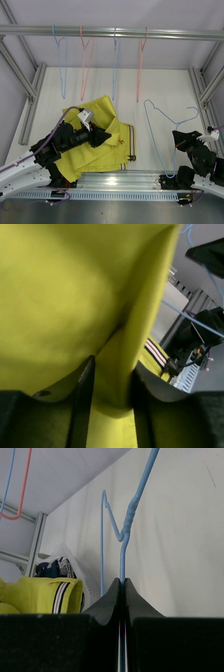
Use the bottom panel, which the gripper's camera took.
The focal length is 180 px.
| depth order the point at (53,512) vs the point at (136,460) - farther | the point at (53,512) |
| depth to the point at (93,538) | 0.62 metres |
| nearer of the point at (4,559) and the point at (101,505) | the point at (101,505) |
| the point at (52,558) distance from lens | 0.52 metres |
